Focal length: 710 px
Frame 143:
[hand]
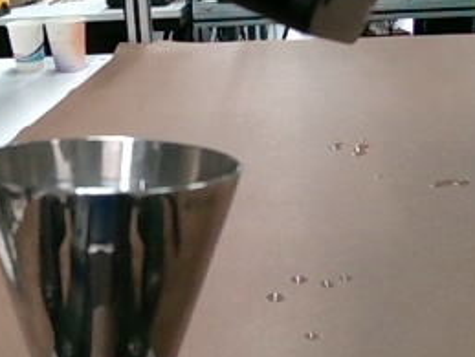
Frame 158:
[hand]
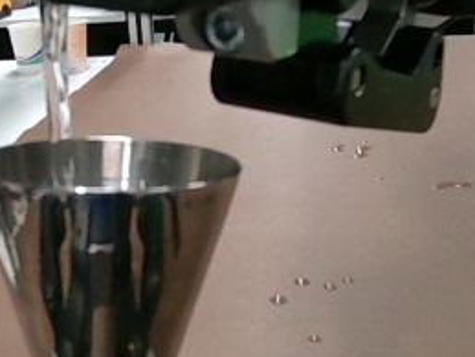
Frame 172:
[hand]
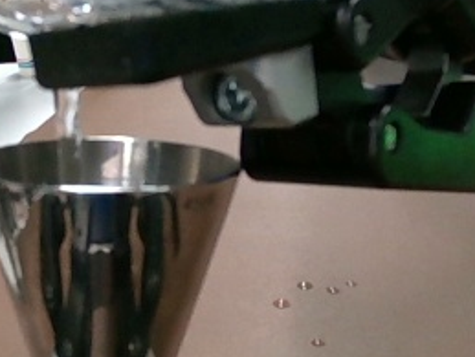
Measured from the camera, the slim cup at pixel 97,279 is 104 mm away.
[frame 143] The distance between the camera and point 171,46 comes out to 1327 mm.
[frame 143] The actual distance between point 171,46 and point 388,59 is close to 411 mm.
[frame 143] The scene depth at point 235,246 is 541 mm.
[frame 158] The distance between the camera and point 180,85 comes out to 1050 mm.
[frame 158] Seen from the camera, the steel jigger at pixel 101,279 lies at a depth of 110 mm.
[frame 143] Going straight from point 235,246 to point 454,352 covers 184 mm.
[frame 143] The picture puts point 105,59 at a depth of 1310 mm.
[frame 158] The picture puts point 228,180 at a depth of 118 mm.
